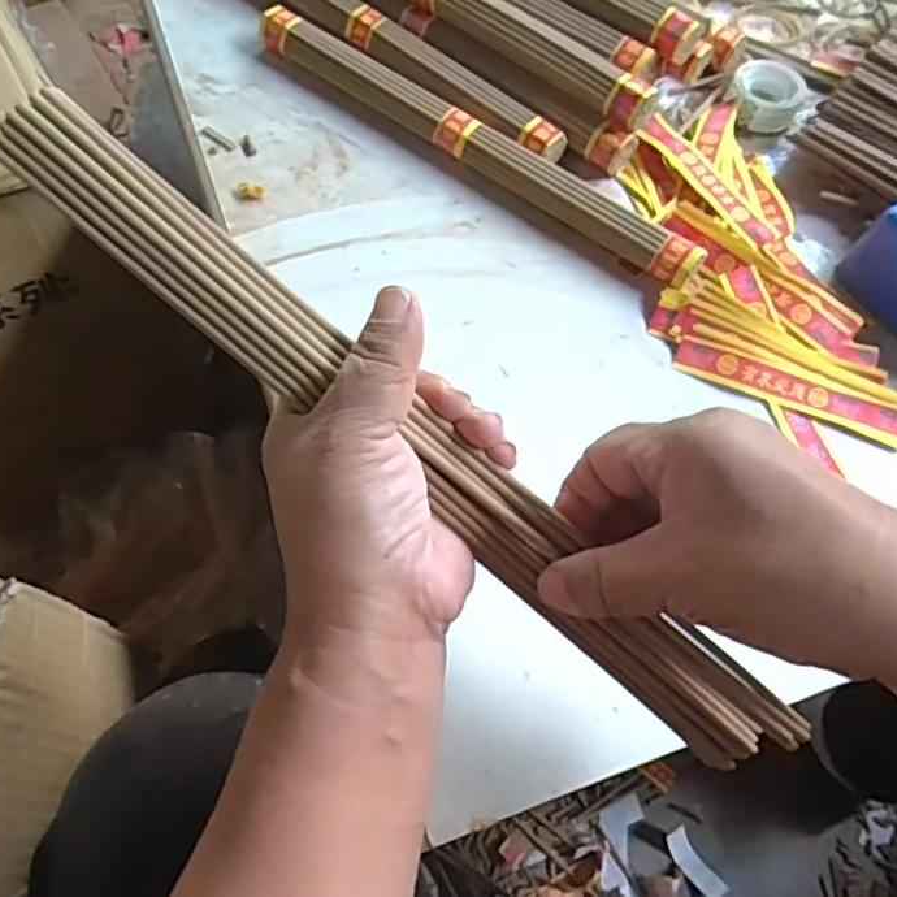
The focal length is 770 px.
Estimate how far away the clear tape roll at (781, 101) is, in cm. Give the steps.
Opposite edges: (733, 96), (820, 96)
True size ≈ 5.6 cm
Size in the image = 820 − 733 = 87 px
Depth = focal length × true size / size in the image = 770 × 5.6 / 87 = 49.6 cm
